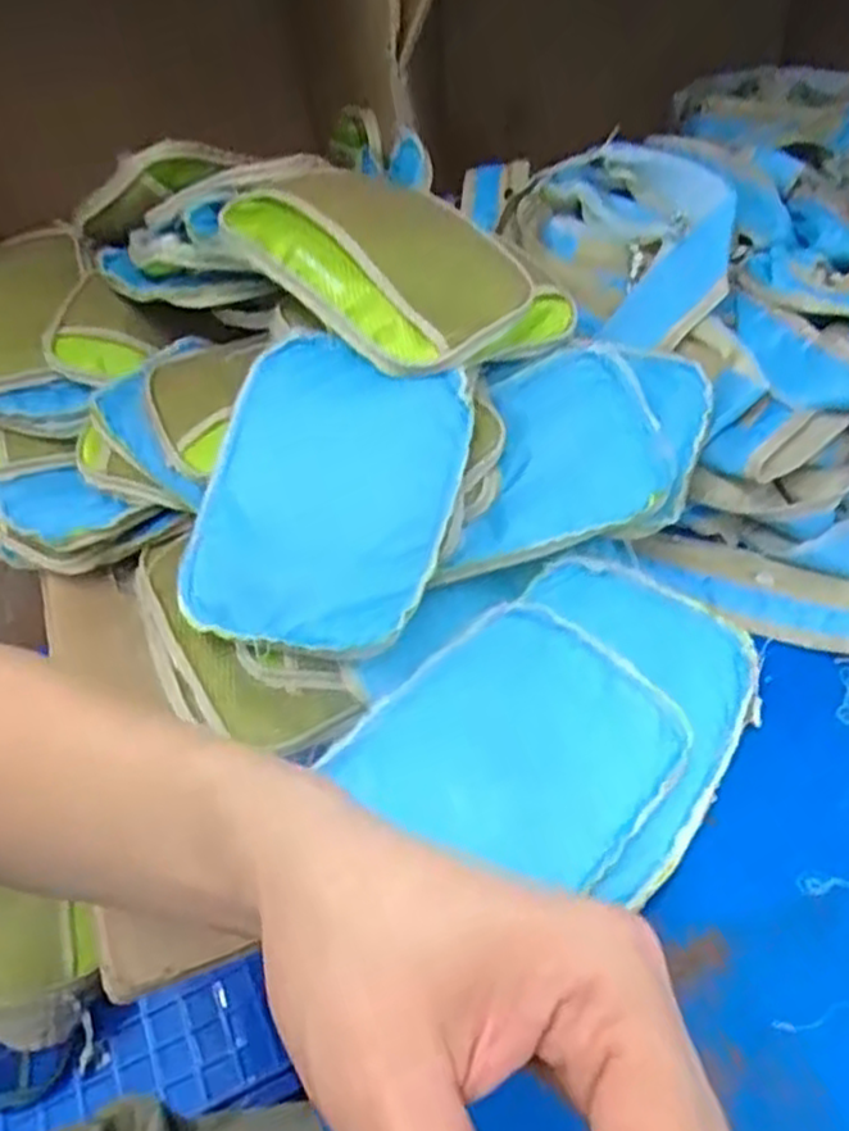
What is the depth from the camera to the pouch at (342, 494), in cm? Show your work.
Edge pixels: (338, 340), (246, 642)
Real size across the view ≈ 18.5 cm
Apparent size = √((338 − 246)² + (642 − 340)²) = 316 px
Focal length ≈ 880 px
Depth = focal length × real size ÷ apparent size = 880 × 18.5 ÷ 316 = 51.5 cm
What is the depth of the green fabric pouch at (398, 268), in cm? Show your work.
Edge pixels: (221, 213), (574, 323)
Real size across the view ≈ 25.2 cm
Apparent size = √((574 − 221)² + (323 − 213)²) = 370 px
Depth = focal length × real size ÷ apparent size = 880 × 25.2 ÷ 370 = 59.9 cm
